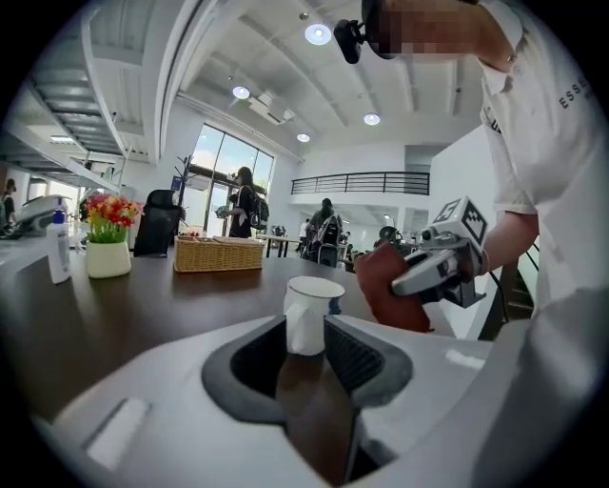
Query: Estimate how far from the lens the surface at x=277, y=213 is. A rough figure will do.
Result: 677 cm
Query: Next, the distance between the surface at x=406, y=307 and the surface at x=340, y=135. A rough figure will do.
Result: 727 cm
Query: Estimate how far the surface at x=277, y=213 lies from the surface at x=395, y=172 in the physical scene. A rough figure will do.
Result: 523 cm
Query: Between the surface at x=428, y=294 and the surface at x=213, y=293, what's closest to the camera?
Result: The surface at x=428, y=294
